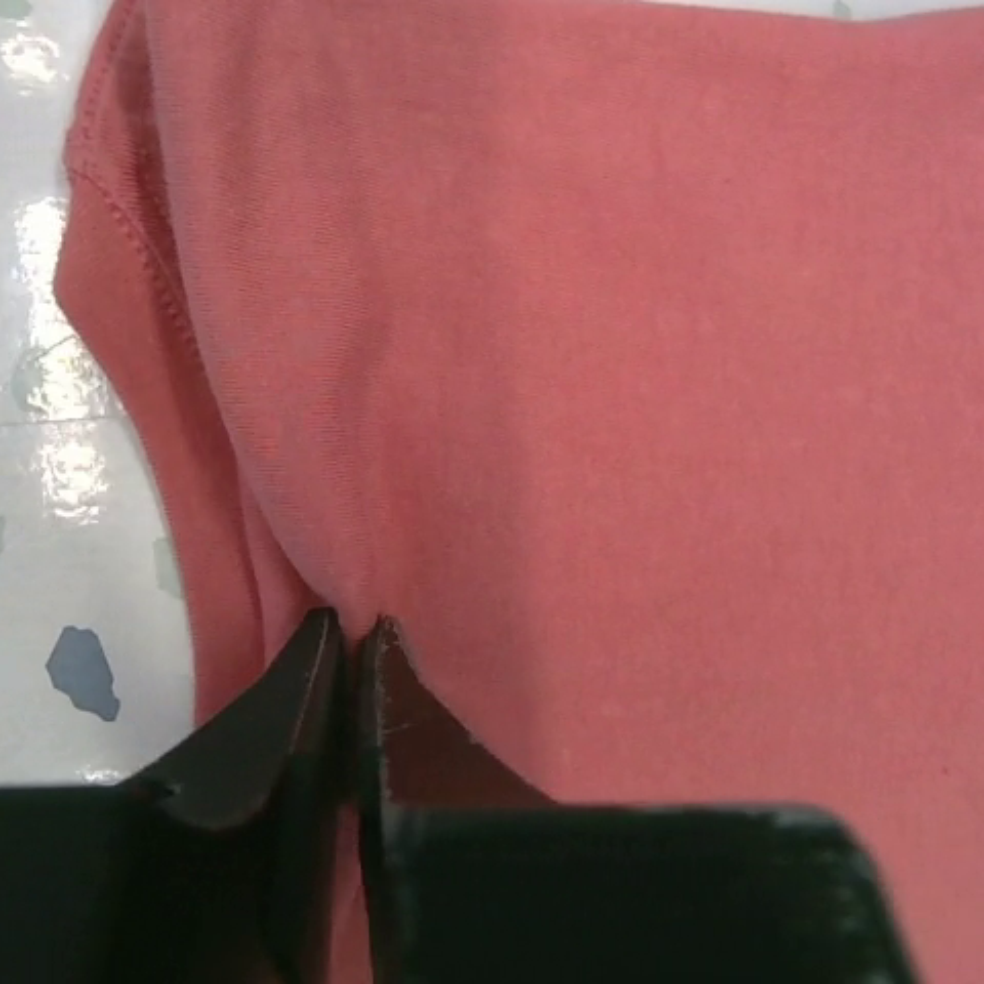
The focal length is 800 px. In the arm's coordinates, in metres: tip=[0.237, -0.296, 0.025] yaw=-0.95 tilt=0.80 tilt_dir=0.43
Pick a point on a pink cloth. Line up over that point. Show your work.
Pink cloth: at (587, 339)
Where the gripper would land: (352, 627)
Gap right in the picture ~ 0.047 m
Gap up in the picture ~ 0.055 m
Picture right, in the arm's axes = (cos(yaw), sin(yaw)) = (cos(-0.95), sin(-0.95)) = (0.582, -0.813)
Picture up, in the arm's axes = (-sin(yaw), cos(yaw)) = (0.813, 0.582)
Move = gap right * picture right + gap up * picture up = 0.047 * (0.582, -0.813) + 0.055 * (0.813, 0.582) = (0.072, -0.006) m
Target = tip + move = (0.237, -0.296) + (0.072, -0.006) = (0.309, -0.302) m
Distance to move = sqrt(0.072**2 + (-0.006)**2) = 0.072 m
Lined up before the move (within 0.02 m)? 0.072 >= 0.02, so no
